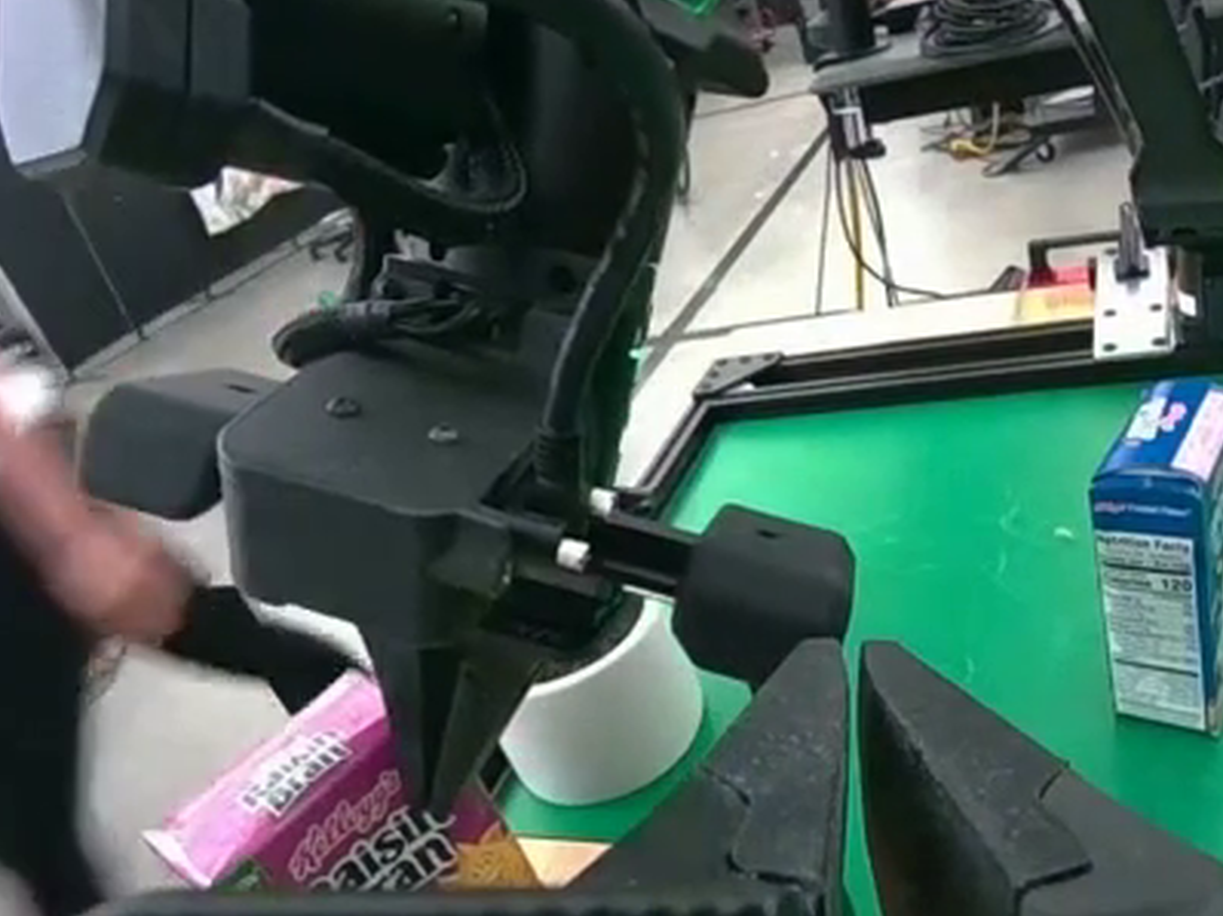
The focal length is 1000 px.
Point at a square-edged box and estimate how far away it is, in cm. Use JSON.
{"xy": [1169, 482], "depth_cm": 34.7}
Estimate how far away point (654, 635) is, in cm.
45.0
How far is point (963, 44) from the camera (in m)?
1.011
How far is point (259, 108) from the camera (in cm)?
16.2
